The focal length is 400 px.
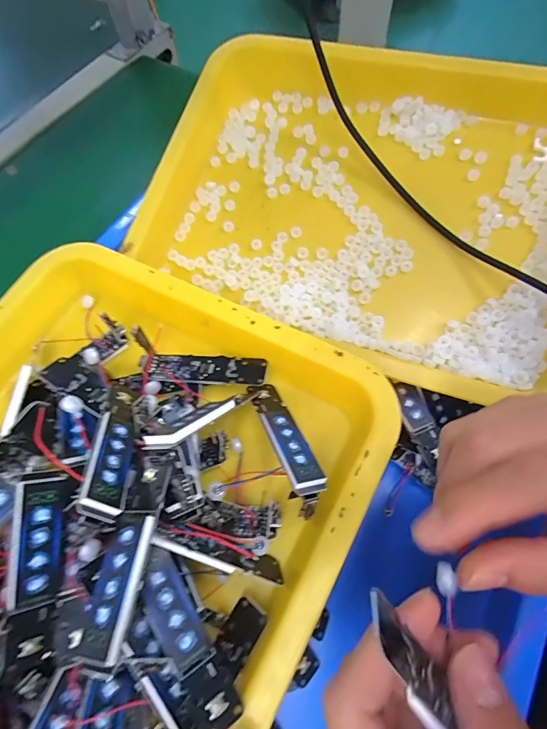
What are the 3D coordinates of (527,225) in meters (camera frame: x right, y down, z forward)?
(0.190, -0.104, 0.301)

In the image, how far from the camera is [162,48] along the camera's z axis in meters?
0.59

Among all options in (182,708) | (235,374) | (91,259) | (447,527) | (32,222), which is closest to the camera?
(447,527)

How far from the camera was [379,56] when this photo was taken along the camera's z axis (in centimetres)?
31.7

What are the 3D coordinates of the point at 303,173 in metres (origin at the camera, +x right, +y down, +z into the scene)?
(0.024, -0.158, 0.334)

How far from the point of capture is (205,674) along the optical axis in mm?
166

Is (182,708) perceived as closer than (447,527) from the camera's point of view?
No

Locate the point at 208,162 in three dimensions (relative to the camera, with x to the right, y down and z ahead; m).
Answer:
(-0.057, -0.175, 0.350)

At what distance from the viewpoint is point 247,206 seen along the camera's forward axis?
33.6cm

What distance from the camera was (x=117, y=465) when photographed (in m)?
0.18

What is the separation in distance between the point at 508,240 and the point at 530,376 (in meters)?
0.11

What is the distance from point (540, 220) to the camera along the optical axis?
0.30m

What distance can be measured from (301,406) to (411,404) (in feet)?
0.25

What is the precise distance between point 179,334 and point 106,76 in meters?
0.49

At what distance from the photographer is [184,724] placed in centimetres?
15.6

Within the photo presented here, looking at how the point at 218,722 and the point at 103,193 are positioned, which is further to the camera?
the point at 103,193

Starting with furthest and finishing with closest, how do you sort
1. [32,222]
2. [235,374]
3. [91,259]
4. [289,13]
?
[289,13] > [32,222] > [91,259] > [235,374]

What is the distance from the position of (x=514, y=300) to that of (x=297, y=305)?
154 millimetres

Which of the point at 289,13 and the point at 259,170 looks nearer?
the point at 259,170

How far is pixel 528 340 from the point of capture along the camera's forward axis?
0.27 metres

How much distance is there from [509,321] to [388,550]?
17.9 centimetres

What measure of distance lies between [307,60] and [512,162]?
18.8 centimetres

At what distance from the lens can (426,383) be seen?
25.5 centimetres
